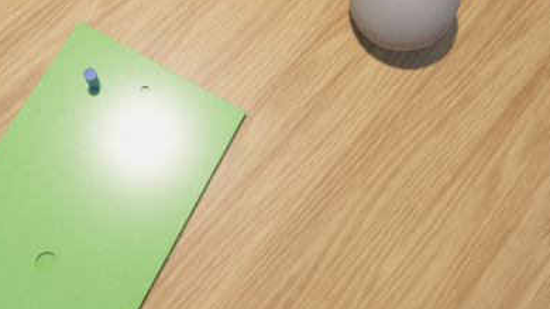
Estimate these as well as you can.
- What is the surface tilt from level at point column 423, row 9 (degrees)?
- About 36°
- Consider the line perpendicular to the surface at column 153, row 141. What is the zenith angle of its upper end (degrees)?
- About 0°
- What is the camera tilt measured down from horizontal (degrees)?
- About 77°
